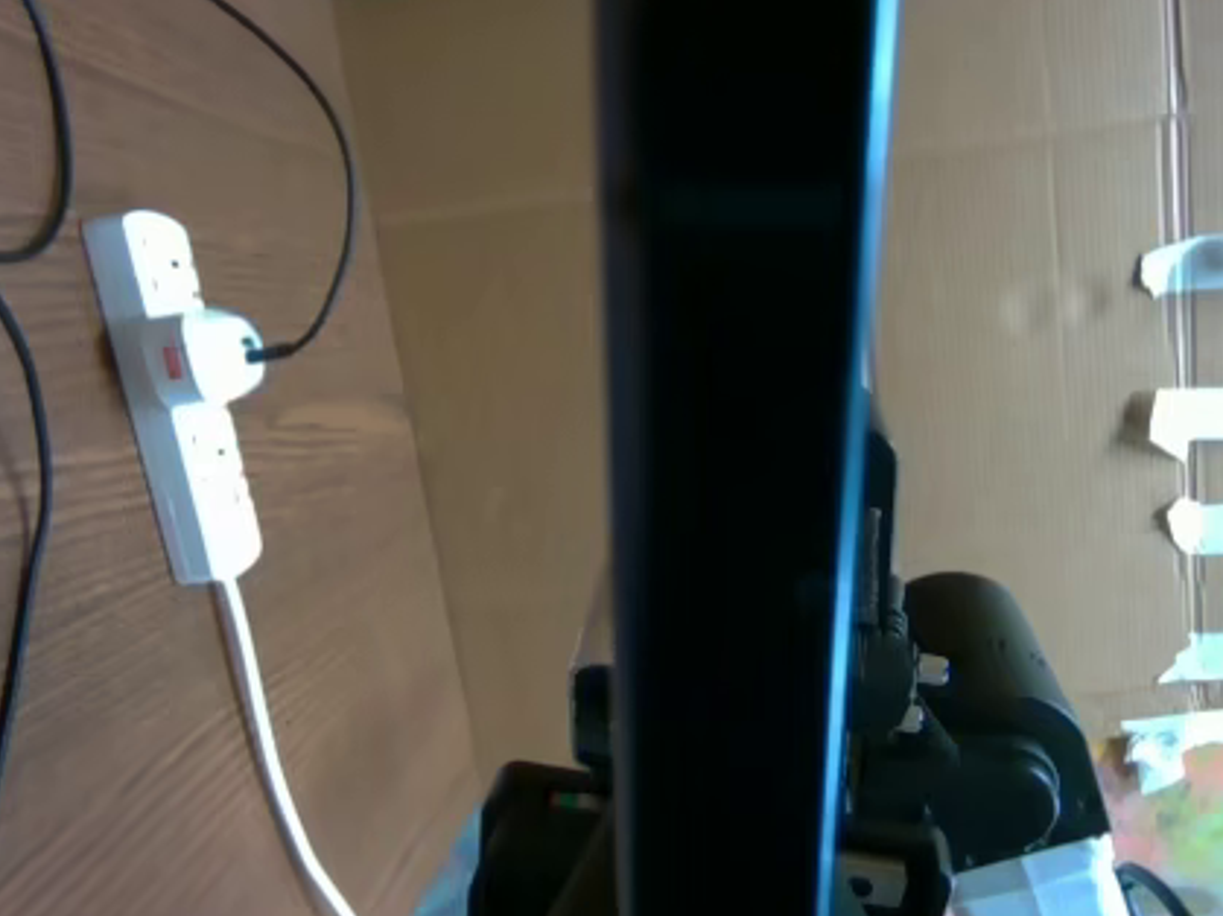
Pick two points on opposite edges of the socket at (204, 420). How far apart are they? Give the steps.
Actual span ≈ 20.6 cm
Edge pixels: (149, 210), (244, 569)
Apparent span = sqrt((244 - 149)^2 + (569 - 210)^2) = 371 px
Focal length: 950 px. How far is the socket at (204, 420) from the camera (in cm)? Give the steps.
Depth = focal length * actual span / apparent span = 950 * 20.6 / 371 = 52.7 cm
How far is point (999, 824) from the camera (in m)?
0.261
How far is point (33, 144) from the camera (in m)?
0.468
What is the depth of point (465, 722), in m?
0.958
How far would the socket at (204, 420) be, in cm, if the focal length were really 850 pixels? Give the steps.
Depth = focal length * actual span / apparent span = 850 * 20.6 / 371 = 47.2 cm
